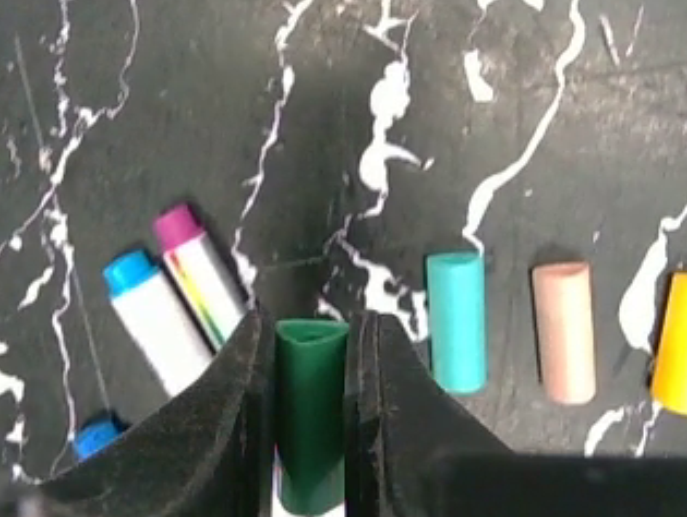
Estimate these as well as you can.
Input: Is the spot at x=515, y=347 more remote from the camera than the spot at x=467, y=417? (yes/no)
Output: Yes.
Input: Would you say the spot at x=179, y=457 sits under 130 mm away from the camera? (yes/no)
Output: Yes.
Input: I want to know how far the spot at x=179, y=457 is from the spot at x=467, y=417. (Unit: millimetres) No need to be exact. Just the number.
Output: 31
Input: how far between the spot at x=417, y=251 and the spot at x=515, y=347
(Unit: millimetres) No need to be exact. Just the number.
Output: 33
